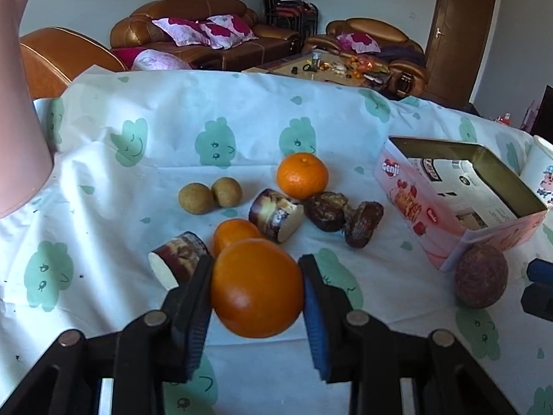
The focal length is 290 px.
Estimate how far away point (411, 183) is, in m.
0.244
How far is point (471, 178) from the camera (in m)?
0.330
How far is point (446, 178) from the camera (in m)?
0.321
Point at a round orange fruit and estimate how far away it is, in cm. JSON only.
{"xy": [256, 288], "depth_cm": 9.4}
